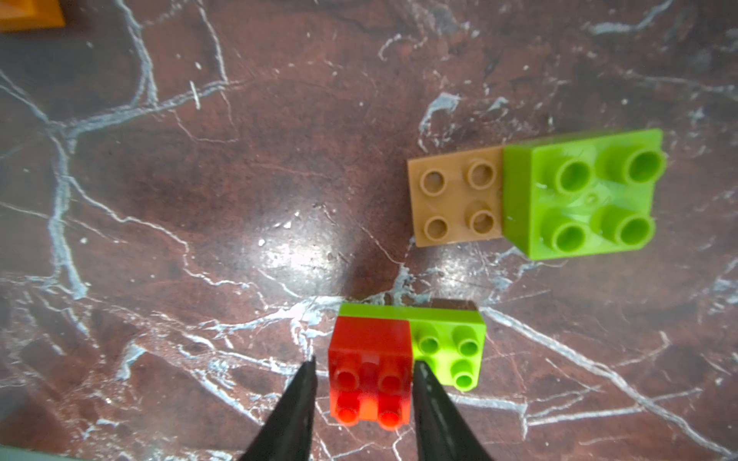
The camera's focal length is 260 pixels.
<question>What is the full left/right, up/down, forward/back move of the jaws toward the tan plate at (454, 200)?</question>
<answer>The fingertips need to go 33 millimetres right, 54 millimetres up and 26 millimetres forward.</answer>
<question>What is the full left/right, up/down, forward/back move of the jaws toward the red lego brick?</question>
<answer>The fingertips need to go 2 millimetres right, 6 millimetres up and 7 millimetres forward.</answer>
